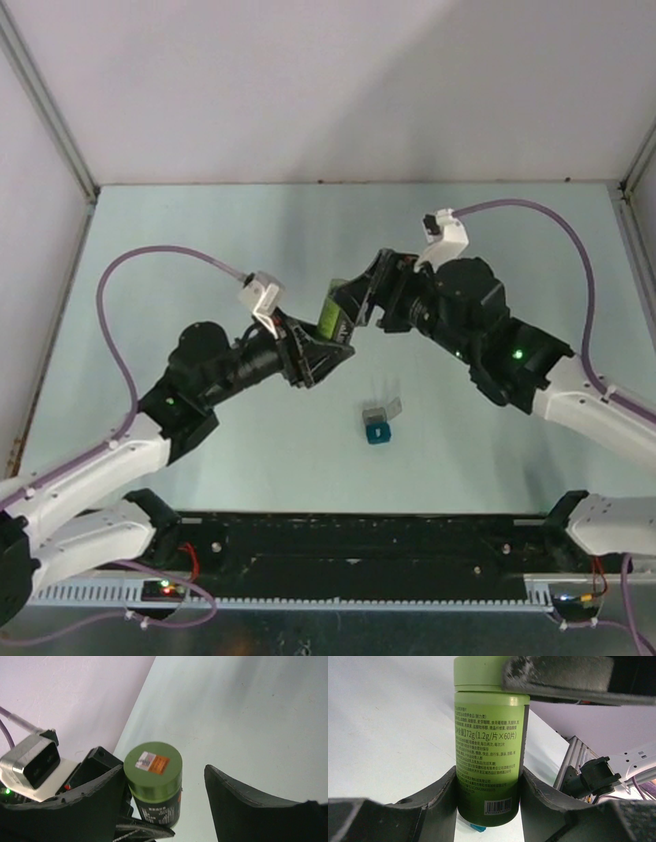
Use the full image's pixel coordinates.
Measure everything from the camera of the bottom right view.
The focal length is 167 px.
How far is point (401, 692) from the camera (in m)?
0.44
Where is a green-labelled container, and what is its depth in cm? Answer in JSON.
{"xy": [488, 753], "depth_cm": 9.7}
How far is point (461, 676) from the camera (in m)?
0.09
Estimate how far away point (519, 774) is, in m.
0.11
